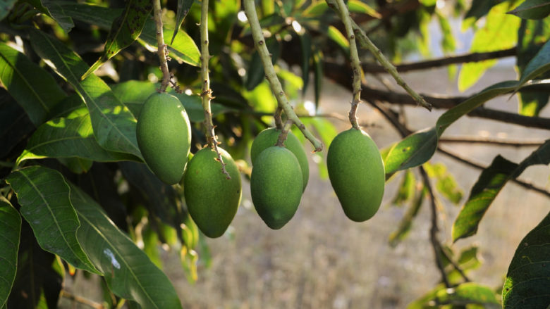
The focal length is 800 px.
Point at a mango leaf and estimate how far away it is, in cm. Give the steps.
Pixel: (431, 136)
Endpoints: (386, 169), (515, 81)
Apparent size = √((515 - 386)² + (169 - 81)²) = 156 px
True size ≈ 17.0 cm
Depth = focal length · true size / apparent size = 800 · 17.0 / 156 = 87.2 cm
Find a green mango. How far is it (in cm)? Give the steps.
Pixel: (356, 174)
Endpoints: (348, 129), (364, 220)
Apparent size = √((364 - 348)² + (220 - 129)²) = 92 px
True size ≈ 8.4 cm
Depth = focal length · true size / apparent size = 800 · 8.4 / 92 = 73.0 cm
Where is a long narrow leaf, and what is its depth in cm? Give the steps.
Pixel: (92, 95)
Endpoints: (37, 30), (140, 157)
Apparent size = √((140 - 37)² + (157 - 30)²) = 164 px
True size ≈ 16.4 cm
Depth = focal length · true size / apparent size = 800 · 16.4 / 164 = 80.0 cm
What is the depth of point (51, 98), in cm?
88.6
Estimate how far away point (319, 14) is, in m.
1.30
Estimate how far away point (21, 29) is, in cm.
89.2
